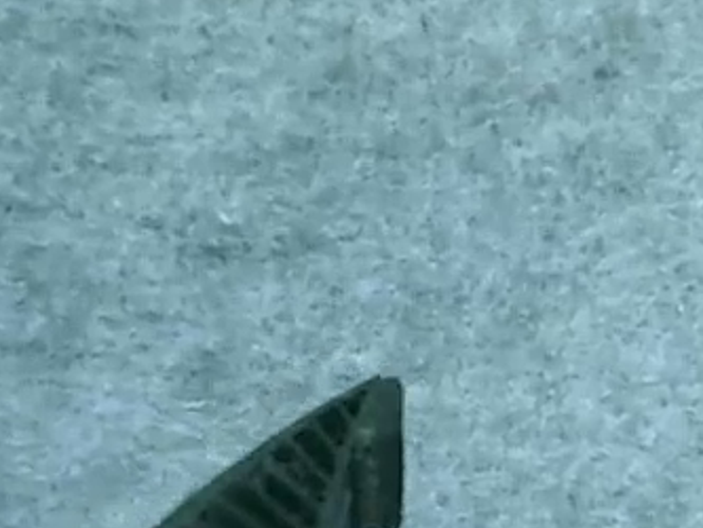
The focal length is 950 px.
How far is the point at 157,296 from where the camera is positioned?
6.10 inches

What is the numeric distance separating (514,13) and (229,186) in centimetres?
5.2

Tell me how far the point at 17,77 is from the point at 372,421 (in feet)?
0.250

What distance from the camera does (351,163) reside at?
5.93 inches

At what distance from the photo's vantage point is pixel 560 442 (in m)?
0.158

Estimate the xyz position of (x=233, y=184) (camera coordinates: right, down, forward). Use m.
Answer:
(-0.018, -0.012, 0.151)

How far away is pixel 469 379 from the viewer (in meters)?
0.157

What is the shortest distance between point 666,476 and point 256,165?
8.6cm

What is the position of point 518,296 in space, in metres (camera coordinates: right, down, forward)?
(0.027, 0.005, 0.154)

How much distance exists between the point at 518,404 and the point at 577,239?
0.096ft

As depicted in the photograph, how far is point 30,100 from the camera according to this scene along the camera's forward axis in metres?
0.149

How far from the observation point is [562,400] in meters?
0.157

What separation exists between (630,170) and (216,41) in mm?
68

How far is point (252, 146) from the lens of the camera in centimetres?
15.0

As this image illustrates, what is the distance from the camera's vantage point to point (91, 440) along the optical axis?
159 millimetres

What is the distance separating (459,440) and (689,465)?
0.040m

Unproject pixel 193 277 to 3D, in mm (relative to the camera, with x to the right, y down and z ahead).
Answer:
(-25, 2, 154)

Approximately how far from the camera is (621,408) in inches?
6.18
